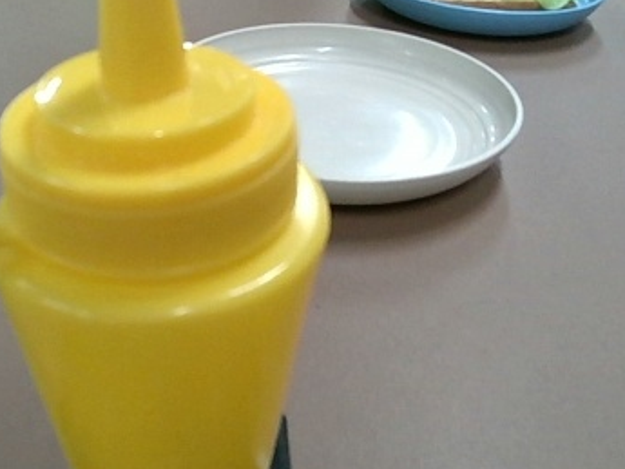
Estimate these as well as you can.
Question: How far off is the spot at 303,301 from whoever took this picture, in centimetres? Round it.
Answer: 9

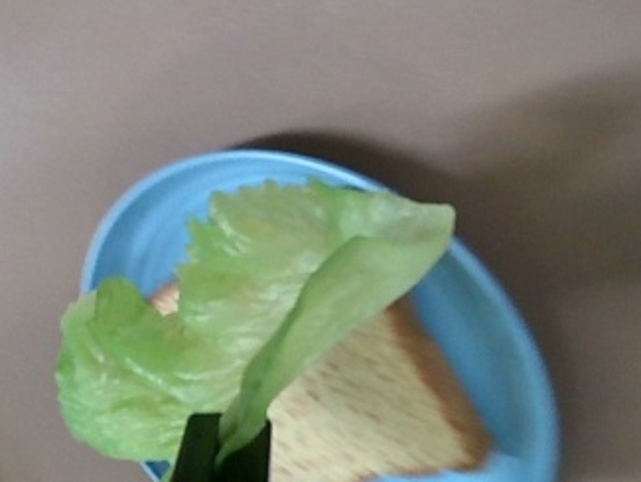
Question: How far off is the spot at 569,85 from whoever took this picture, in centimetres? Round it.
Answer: 24

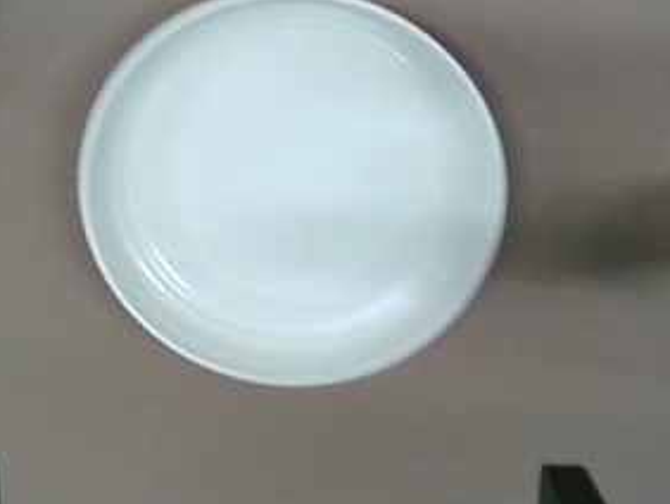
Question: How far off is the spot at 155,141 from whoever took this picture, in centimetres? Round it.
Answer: 43

